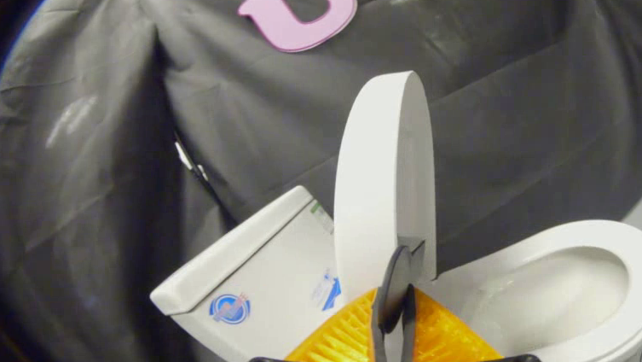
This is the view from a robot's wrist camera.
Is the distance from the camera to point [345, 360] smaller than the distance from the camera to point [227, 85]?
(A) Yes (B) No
(A) Yes
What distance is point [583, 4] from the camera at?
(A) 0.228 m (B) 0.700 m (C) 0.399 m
(C) 0.399 m
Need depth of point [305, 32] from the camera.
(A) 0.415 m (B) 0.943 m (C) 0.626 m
(C) 0.626 m
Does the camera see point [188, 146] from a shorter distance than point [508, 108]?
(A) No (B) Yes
(A) No
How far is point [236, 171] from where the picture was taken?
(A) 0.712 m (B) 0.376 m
(A) 0.712 m
